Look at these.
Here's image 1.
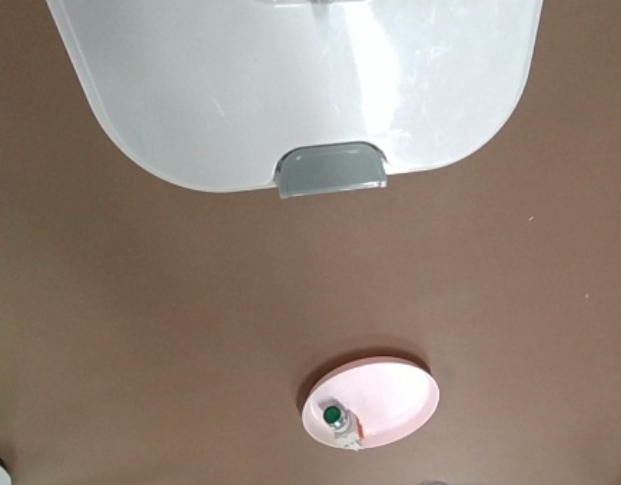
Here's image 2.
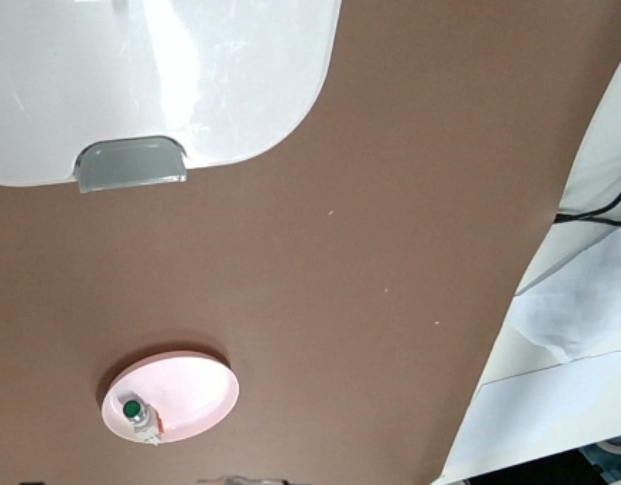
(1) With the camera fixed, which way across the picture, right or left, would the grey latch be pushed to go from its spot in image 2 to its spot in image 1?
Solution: right
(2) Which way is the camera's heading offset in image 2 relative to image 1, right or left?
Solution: right
